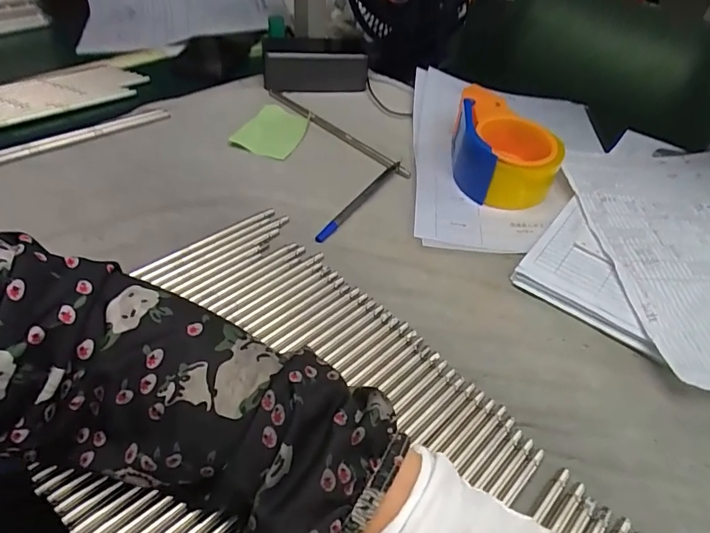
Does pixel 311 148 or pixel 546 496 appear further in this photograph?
pixel 311 148

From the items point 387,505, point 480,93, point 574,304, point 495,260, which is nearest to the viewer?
point 387,505

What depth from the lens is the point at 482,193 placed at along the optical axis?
475mm

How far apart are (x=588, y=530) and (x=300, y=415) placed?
0.177 metres

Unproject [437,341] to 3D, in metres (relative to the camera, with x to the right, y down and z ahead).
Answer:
(0.060, 0.054, 0.351)

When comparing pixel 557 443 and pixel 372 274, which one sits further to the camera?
pixel 372 274

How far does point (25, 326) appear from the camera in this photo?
0.203m

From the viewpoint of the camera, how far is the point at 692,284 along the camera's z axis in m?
0.398

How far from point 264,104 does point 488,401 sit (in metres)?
0.444

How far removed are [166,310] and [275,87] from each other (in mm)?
501

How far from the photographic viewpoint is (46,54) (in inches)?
27.90

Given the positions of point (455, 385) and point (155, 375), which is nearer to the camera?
point (155, 375)

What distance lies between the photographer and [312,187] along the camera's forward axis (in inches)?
19.22

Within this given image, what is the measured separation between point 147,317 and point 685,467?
1.069ft

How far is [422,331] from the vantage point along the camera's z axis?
0.357 m

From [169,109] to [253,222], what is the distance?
24.2 cm

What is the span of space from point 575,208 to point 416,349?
23.6cm

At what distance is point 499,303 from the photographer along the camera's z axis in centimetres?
38.5

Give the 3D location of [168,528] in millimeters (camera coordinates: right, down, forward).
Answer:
(-95, 133, 246)

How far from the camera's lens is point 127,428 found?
0.224 meters

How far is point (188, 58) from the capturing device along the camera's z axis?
0.705 meters

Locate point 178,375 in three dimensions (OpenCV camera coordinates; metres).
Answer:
(-0.079, 0.049, 0.217)

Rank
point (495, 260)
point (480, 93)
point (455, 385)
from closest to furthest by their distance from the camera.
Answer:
point (455, 385) < point (495, 260) < point (480, 93)
